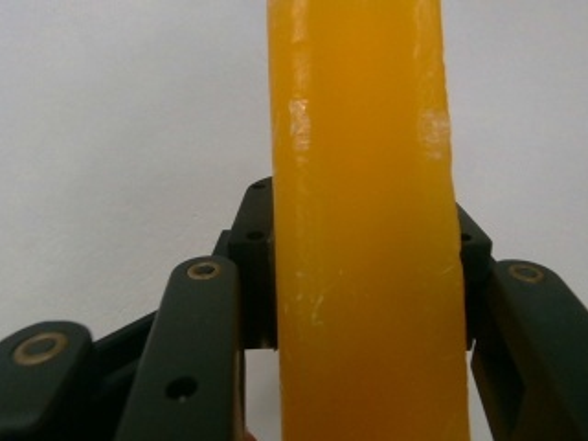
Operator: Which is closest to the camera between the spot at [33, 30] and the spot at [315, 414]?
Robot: The spot at [315, 414].
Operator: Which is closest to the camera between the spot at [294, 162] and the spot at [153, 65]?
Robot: The spot at [294, 162].
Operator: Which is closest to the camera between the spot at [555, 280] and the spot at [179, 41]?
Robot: The spot at [555, 280].
